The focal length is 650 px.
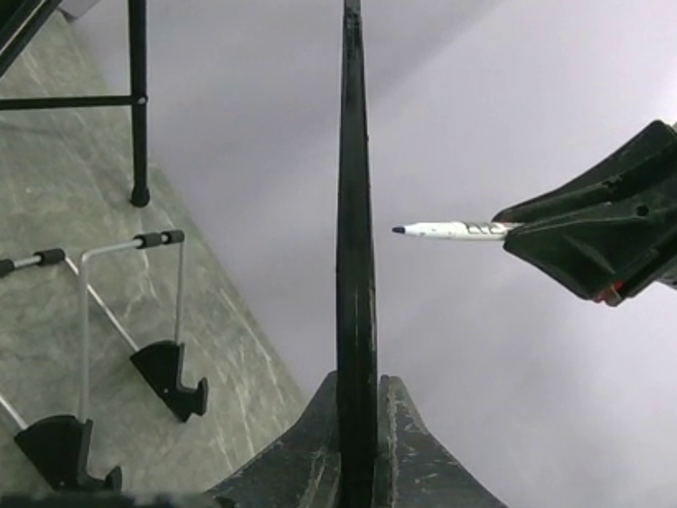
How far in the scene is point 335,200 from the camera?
82.1cm

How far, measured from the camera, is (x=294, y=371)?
817 millimetres

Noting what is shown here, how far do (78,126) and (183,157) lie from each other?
0.558ft

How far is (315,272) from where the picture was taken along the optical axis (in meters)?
0.830

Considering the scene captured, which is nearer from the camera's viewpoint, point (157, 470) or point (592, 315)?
point (157, 470)

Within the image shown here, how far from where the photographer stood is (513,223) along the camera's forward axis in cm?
35.9

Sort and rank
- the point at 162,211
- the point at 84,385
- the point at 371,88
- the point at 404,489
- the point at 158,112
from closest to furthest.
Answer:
the point at 404,489 < the point at 84,385 < the point at 162,211 < the point at 371,88 < the point at 158,112

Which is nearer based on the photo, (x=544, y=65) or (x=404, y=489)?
(x=404, y=489)

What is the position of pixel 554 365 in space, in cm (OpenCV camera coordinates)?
(26.8, 13.8, 77.2)

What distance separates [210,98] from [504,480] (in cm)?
61.3

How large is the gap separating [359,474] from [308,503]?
14mm

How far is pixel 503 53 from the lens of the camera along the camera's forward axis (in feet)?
2.534

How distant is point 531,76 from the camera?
0.767m

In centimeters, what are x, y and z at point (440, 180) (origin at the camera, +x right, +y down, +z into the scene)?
(12.6, -8.9, 79.2)

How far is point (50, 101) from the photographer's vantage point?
53.5 cm

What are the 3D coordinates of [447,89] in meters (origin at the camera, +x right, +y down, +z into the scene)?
(0.132, -0.196, 0.787)

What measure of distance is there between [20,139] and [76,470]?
12.92 inches

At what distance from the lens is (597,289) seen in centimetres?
38.0

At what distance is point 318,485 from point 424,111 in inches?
29.44

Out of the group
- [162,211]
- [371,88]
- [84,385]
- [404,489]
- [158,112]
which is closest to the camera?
[404,489]

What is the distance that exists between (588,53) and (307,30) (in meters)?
0.339

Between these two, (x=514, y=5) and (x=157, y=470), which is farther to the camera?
(x=514, y=5)

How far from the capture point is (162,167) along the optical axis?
2.832 feet
